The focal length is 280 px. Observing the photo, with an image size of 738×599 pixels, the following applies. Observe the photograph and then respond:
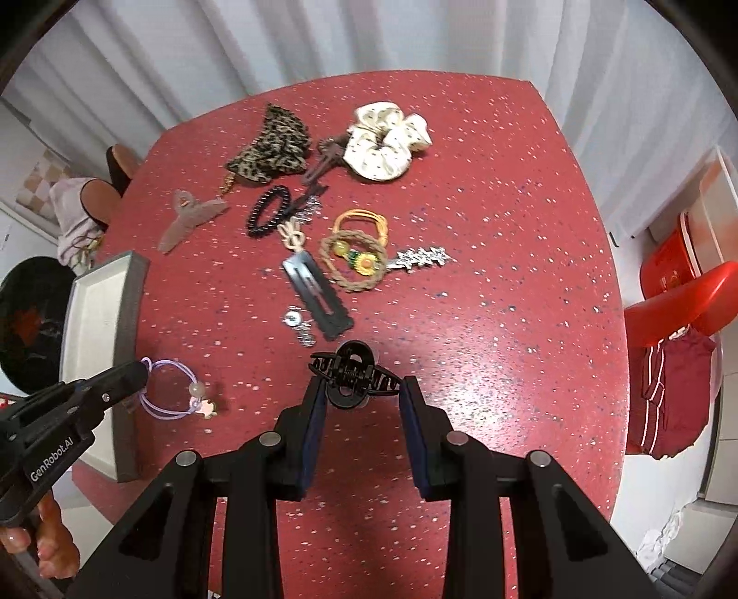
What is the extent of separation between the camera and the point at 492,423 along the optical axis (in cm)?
18.9

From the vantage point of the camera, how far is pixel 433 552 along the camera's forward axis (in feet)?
0.538

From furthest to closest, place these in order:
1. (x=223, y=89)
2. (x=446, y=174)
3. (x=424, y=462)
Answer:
(x=223, y=89), (x=446, y=174), (x=424, y=462)

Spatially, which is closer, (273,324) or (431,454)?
(431,454)

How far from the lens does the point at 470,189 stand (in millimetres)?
247

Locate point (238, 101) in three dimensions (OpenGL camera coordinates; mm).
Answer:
(-236, 409, -392)

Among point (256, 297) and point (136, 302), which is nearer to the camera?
point (256, 297)

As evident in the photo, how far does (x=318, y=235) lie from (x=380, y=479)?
0.715ft

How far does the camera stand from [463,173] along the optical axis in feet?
0.833

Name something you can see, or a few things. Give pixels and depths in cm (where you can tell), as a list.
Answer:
- white tray (134, 295): 27.2 cm
- black barrette (318, 300): 23.2 cm
- red table (507, 230): 23.0 cm
- lilac hair tie (177, 392)

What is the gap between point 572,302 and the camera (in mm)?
202

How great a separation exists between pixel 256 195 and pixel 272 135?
0.240ft

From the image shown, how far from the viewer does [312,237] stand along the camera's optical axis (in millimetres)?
259

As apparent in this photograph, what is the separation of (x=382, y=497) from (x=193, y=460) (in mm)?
173

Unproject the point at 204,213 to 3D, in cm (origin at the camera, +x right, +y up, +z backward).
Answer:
(-18.4, 11.9, -28.1)

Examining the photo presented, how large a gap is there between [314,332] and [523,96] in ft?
1.503

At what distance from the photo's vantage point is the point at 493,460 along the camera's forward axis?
67 mm

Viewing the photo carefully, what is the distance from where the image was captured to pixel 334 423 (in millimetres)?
209
